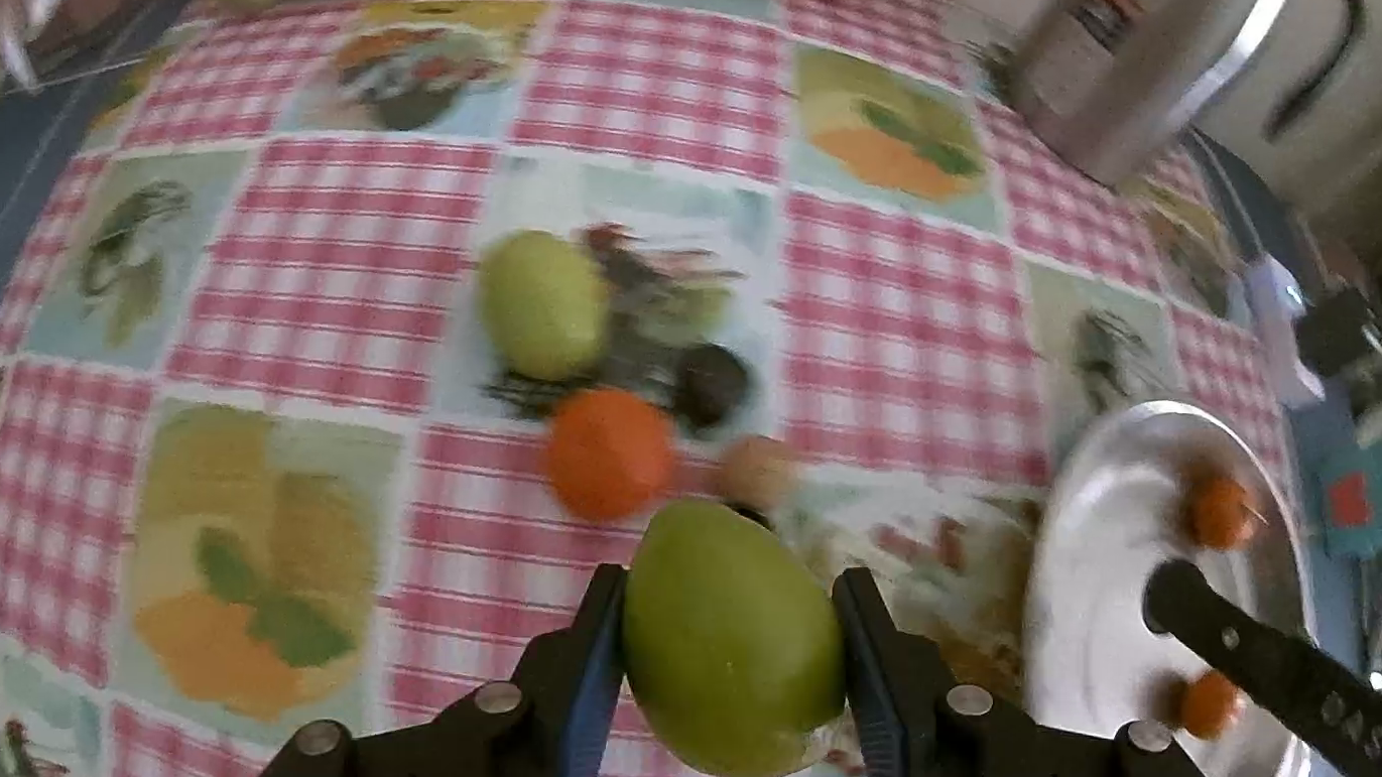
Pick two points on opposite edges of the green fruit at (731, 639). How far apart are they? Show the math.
Real span ≈ 3.5 cm
Opposite edges: (623, 639), (841, 639)
Span in pixels = 841 - 623 = 218 px
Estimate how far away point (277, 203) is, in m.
0.199
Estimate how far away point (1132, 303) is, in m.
0.288
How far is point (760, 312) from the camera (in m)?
0.229
